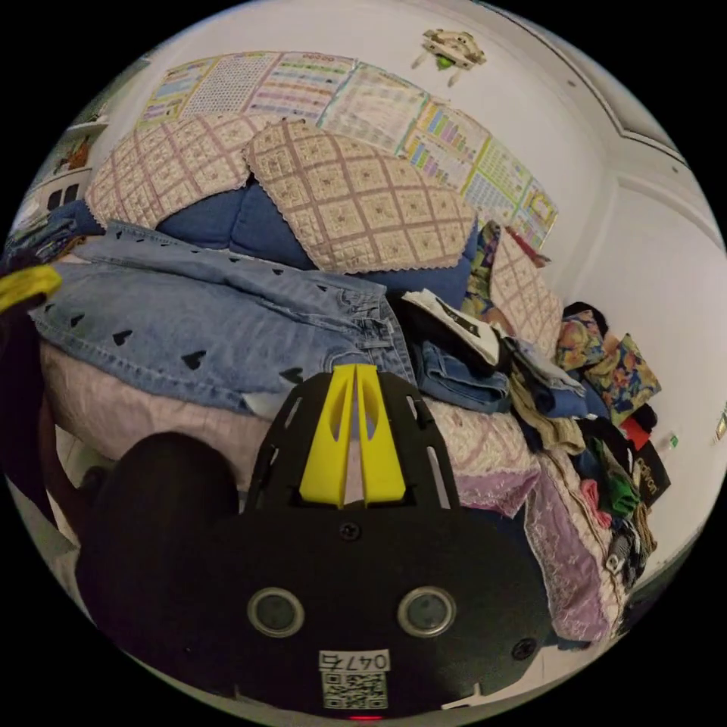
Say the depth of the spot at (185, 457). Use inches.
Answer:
8.8 in
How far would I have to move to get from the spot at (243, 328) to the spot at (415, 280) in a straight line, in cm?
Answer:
89.7 cm
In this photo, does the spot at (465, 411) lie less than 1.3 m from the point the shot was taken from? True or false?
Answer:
true
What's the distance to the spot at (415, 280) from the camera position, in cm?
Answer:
105.5 cm
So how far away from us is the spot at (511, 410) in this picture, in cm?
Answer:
74.5 cm
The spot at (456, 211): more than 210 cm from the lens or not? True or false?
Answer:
false
